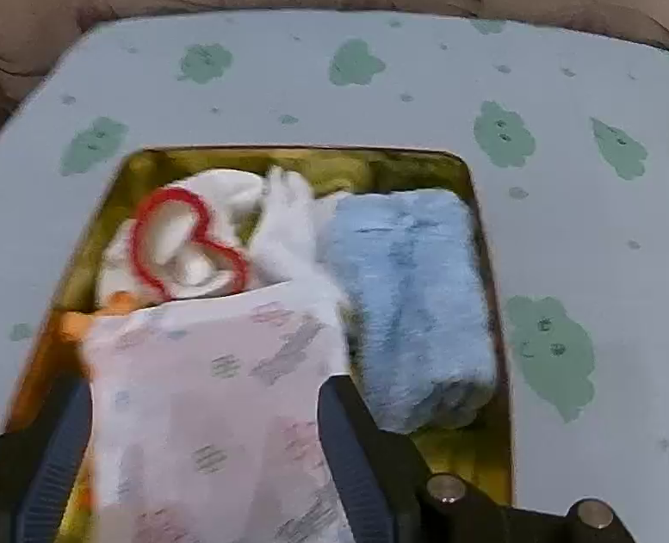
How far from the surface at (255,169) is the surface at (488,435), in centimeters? 16.4 centimeters.
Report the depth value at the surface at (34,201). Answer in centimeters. 29.7 centimeters.
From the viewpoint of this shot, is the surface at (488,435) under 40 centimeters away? Yep.
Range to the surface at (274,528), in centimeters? 13.3 centimeters.
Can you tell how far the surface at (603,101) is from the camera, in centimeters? 37.2 centimeters.
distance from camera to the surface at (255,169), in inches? 10.1 inches.
